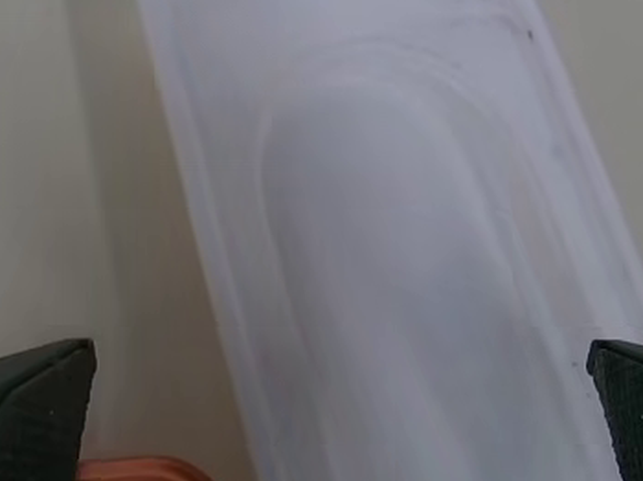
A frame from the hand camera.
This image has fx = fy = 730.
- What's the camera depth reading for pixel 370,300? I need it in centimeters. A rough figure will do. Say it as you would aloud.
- fourteen centimetres
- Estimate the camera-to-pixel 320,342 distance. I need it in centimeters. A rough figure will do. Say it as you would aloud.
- thirteen centimetres
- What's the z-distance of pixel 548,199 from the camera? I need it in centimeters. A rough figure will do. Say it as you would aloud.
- seventeen centimetres
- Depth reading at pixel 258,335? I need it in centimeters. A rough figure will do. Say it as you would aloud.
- thirteen centimetres
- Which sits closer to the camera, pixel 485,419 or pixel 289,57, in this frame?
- pixel 485,419
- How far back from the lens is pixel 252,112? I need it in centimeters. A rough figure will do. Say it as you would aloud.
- fifteen centimetres
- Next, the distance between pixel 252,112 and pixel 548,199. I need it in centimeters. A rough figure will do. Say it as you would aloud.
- seven centimetres
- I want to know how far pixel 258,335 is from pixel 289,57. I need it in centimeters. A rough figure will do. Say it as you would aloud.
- seven centimetres
